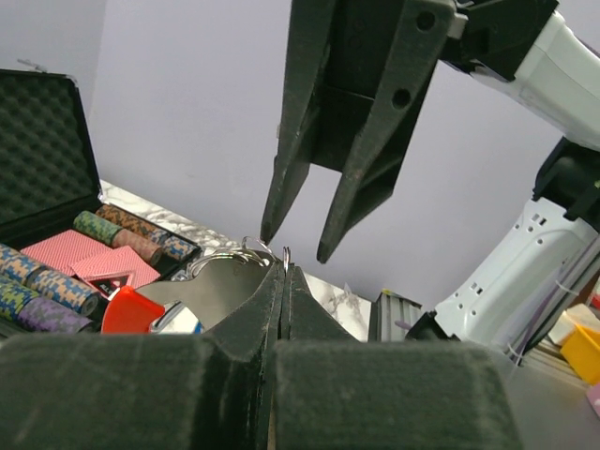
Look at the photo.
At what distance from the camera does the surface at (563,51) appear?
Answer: About 10.9 in from the camera.
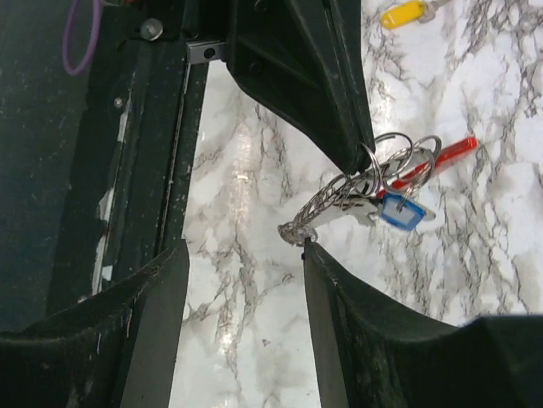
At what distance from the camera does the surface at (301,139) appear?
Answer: About 17.1 in from the camera.
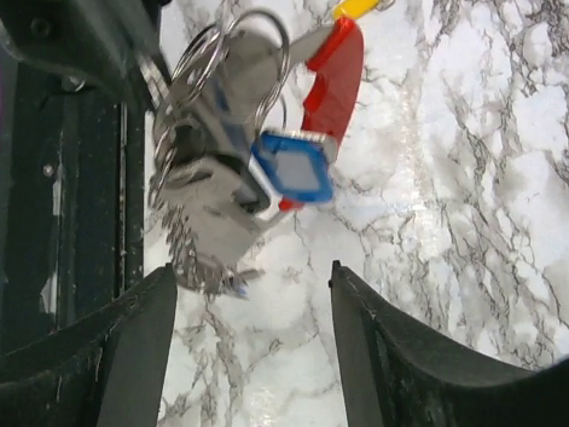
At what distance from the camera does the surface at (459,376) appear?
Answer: About 2.6 in from the camera.
